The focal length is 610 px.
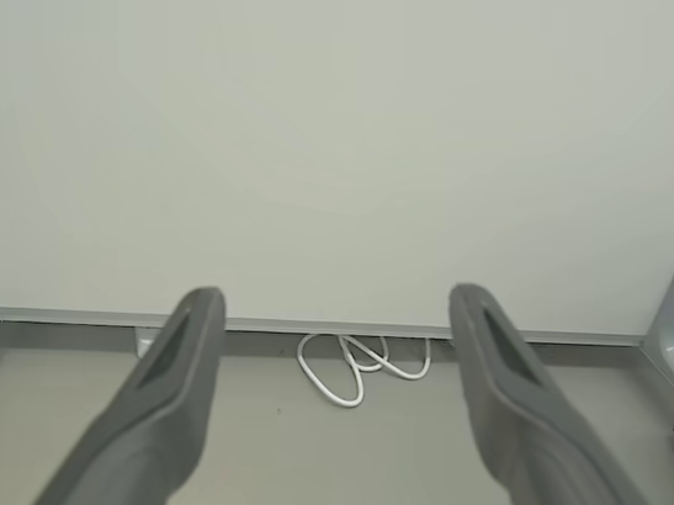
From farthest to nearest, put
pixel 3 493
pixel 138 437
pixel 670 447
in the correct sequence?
pixel 670 447 → pixel 3 493 → pixel 138 437

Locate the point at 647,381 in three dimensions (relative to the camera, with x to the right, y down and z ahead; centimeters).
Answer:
(49.3, 20.4, 93.3)

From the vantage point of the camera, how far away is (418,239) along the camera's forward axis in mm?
783

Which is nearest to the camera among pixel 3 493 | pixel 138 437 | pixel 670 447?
pixel 138 437

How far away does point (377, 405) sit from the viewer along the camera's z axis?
82.0cm

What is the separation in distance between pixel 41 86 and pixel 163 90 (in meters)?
0.128

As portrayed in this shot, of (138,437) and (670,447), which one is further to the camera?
(670,447)

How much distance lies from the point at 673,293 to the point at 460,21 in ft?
1.707

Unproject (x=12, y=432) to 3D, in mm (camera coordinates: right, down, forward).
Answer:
(-379, 212, 712)

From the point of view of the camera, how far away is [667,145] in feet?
2.439

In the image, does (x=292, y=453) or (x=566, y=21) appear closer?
(x=566, y=21)

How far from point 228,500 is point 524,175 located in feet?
1.705

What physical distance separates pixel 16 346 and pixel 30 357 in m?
0.032

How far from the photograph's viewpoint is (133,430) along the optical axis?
0.254ft

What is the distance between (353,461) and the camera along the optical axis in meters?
0.735

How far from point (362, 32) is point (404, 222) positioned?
23.8cm

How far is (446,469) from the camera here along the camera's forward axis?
73.8 cm

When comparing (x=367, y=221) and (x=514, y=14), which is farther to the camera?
(x=367, y=221)

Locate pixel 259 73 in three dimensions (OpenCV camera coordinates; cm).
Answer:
(-8.3, -19.5, 66.1)

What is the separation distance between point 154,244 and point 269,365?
24.1 cm

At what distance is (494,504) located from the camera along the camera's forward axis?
703mm

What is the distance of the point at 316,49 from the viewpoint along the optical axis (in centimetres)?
65.4

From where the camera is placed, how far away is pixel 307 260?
0.785 metres
